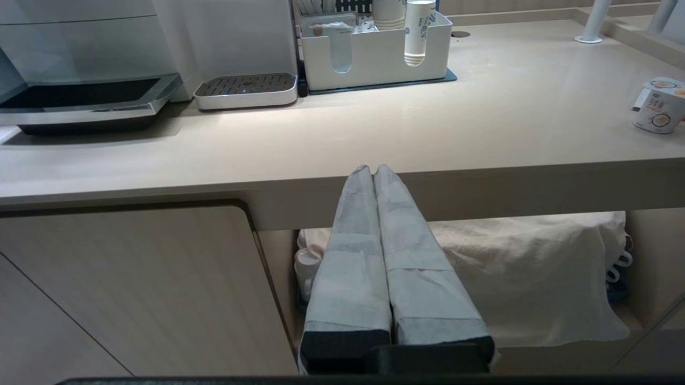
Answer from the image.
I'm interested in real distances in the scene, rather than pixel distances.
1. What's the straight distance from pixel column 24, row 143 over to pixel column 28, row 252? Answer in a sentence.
The vector from pixel column 24, row 143 to pixel column 28, row 252 has a length of 7.6 inches.
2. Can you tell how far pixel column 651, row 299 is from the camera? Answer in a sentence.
From the viewpoint of this photo, pixel column 651, row 299 is 30.3 inches away.
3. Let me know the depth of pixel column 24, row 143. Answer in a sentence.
Pixel column 24, row 143 sits 24.0 inches from the camera.
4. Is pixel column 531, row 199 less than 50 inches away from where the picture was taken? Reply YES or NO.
YES
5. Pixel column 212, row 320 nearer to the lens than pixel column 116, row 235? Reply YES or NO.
NO
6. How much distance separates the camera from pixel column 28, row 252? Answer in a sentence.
From the lens, pixel column 28, row 252 is about 22.6 inches away.
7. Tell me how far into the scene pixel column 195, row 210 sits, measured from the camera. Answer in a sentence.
Looking through the camera, pixel column 195, row 210 is about 19.7 inches away.
